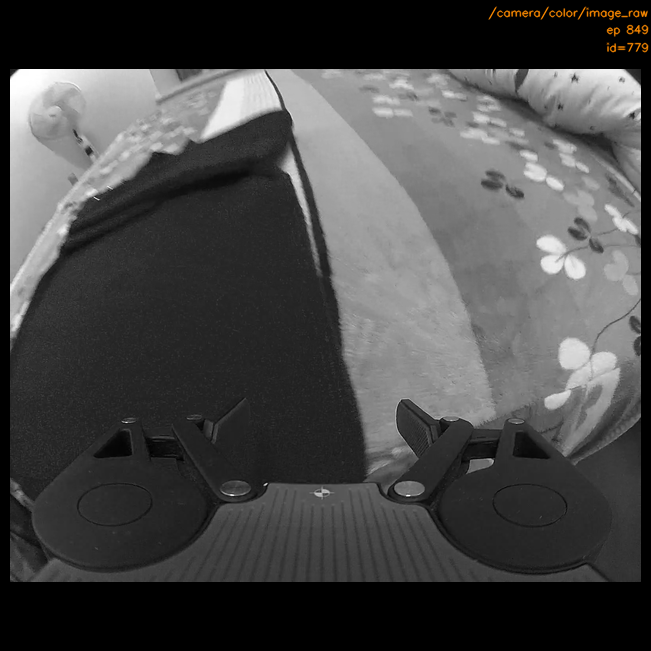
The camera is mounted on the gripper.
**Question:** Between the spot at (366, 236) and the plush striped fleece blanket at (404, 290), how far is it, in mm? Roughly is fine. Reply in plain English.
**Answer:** Looks like 71 mm.

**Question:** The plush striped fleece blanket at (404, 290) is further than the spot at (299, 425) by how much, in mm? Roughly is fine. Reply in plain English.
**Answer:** My estimate is 43 mm.

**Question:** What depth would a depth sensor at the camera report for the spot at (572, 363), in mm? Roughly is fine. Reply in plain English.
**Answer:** Depth: 181 mm.

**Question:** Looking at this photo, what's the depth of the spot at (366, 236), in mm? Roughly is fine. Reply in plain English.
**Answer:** Approximately 268 mm.

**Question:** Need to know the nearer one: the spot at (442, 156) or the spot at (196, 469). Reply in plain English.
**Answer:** The spot at (196, 469) is closest.

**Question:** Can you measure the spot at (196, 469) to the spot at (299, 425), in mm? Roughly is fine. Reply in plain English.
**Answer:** About 130 mm.

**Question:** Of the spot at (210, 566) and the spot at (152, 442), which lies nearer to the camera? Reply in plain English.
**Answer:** The spot at (210, 566) is closer.

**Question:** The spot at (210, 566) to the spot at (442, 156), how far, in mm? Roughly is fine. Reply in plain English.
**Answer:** Approximately 464 mm.

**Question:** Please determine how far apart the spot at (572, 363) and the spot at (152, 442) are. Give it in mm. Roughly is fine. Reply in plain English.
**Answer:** The distance is about 284 mm.

